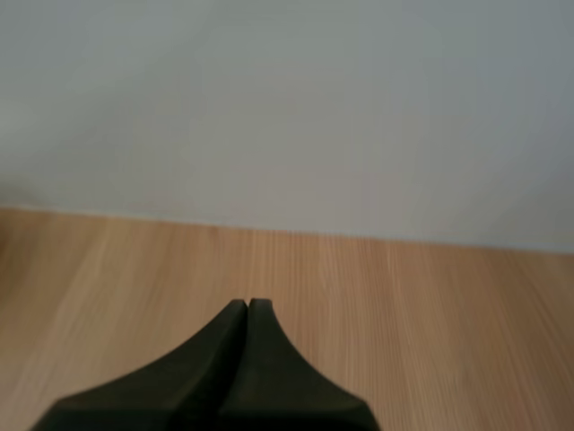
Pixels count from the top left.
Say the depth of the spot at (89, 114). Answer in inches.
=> 12.8 in.
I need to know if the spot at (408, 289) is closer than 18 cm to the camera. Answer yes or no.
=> No.
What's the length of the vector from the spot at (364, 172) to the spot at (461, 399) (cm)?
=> 23.4 cm.
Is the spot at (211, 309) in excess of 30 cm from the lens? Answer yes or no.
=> Yes.
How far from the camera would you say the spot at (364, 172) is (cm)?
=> 36.5 cm.
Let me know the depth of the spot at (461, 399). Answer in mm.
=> 319 mm.
